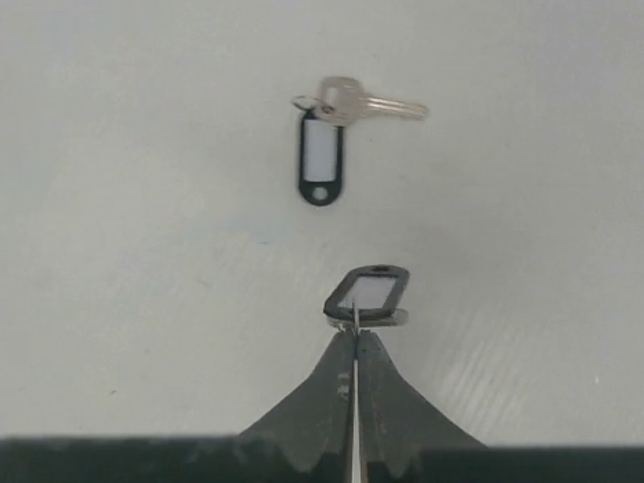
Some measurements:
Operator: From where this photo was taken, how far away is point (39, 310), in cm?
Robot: Roughly 27.6 cm.
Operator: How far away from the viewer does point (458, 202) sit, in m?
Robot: Roughly 0.252 m.
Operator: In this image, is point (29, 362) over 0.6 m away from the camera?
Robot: No.
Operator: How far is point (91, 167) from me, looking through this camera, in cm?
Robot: Roughly 27.9 cm.
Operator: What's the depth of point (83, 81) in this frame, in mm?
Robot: Roughly 284 mm.
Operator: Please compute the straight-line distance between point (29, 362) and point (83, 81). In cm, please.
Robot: Roughly 14.3 cm.
